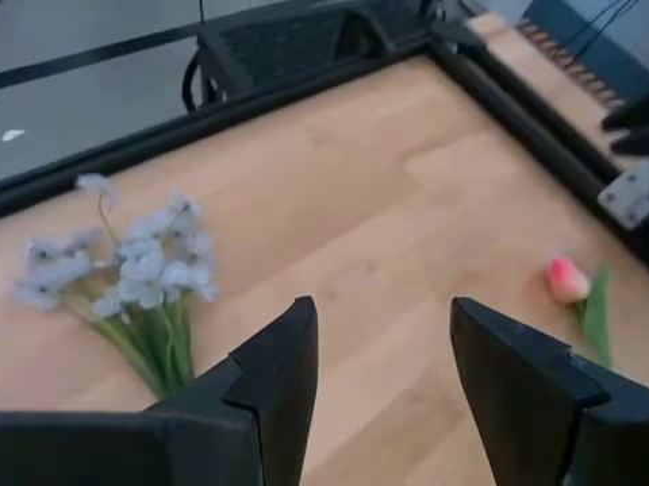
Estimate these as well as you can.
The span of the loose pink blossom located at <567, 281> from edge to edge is 34 mm.
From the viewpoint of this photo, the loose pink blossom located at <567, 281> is 413 mm away.
